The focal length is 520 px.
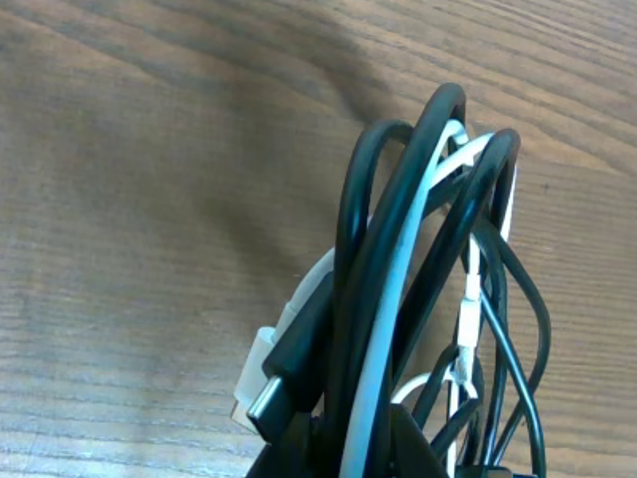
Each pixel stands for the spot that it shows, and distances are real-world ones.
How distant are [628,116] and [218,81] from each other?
253mm

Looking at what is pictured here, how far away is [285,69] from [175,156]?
7.1 centimetres

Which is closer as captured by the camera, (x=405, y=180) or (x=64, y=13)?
(x=405, y=180)

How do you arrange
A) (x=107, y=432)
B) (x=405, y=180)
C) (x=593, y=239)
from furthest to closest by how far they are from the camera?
(x=593, y=239) > (x=107, y=432) > (x=405, y=180)

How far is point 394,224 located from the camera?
0.09 m

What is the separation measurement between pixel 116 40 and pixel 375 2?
135 millimetres

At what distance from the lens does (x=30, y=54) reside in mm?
232

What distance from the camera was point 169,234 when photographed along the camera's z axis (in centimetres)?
23.4

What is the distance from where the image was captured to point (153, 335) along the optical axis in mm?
226

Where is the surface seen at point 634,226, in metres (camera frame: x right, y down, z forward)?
(0.194, -0.008, 0.304)

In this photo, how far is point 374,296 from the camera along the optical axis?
86 mm

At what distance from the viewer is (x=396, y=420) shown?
0.272ft

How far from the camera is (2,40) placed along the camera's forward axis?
230 mm

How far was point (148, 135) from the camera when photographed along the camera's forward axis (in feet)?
0.79

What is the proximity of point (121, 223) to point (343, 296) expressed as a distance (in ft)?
0.55

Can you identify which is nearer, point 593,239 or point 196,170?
point 196,170

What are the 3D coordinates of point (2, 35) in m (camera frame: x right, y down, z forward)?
(-0.136, -0.087, 0.231)

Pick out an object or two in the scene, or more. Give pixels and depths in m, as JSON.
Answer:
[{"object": "small black plug", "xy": [498, 477], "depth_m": 0.244}]
